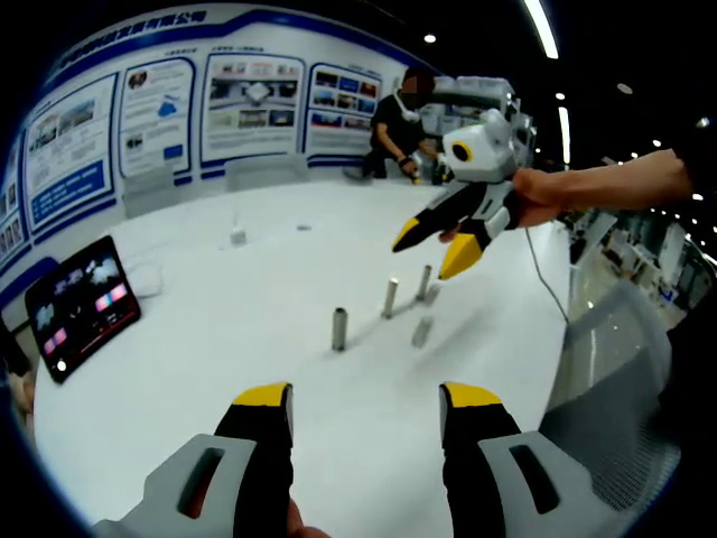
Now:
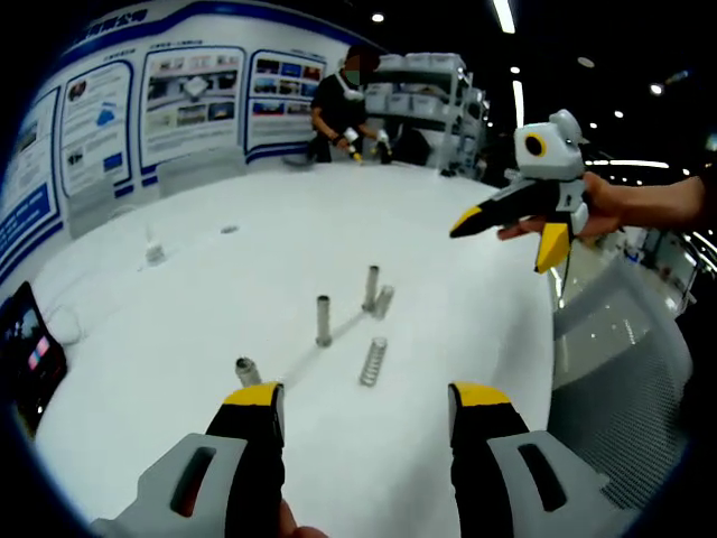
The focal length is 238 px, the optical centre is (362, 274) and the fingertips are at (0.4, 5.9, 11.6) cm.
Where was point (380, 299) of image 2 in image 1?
[429, 292]
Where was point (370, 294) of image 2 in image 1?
[422, 287]
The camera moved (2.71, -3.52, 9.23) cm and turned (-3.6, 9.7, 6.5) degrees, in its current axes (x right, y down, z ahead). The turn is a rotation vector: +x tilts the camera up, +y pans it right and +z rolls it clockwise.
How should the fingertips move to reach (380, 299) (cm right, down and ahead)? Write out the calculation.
In image 1: (429, 292)
Lens distortion: small
Corrected for the turn = (429, 292) rotated by (3.6, -9.7, -6.5) degrees = (388, 271)
Parallax in y = 271 - 299 = -28 px
Pixels from centre = 271 - 274 = -3 px
Depth = (focal length * move down - pixels from centre * move ahead) / parallax = (238 * (-3.52) - (-3) * 9.23) / (-28) = (-837.76 - (-27.69)) / (-28) = -810.07 / (-28) = 28.9 cm
Right of the camera = (x - centre x) * depth / focal length = (380 - 362) * 28.9 / 238 = 2.2 cm
Down from the camera = (y - centre y) * depth / focal length = (299 - 274) * 28.9 / 238 = 3.0 cm
Offset = (right, down, depth) - fingertips = (2.2, 3.0, 28.9) - (0.4, 5.9, 11.6) = (1.8, -2.9, 17.3) cm
Between the fingers? no
